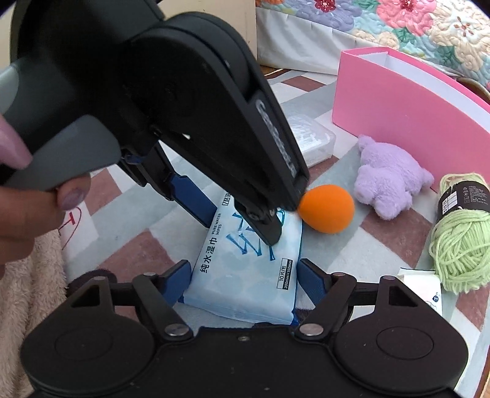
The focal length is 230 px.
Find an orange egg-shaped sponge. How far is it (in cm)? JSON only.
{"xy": [325, 208], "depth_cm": 16.8}
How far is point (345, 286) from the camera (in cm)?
8.0
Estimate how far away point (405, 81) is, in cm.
16.4
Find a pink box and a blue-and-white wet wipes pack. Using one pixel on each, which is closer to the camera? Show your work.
Pink box: at (390, 97), depth ≈ 19.2 cm
Blue-and-white wet wipes pack: at (242, 279), depth ≈ 12.9 cm
Compare the depths: 12.9 < 19.2
Answer: blue-and-white wet wipes pack
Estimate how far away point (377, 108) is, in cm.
21.5
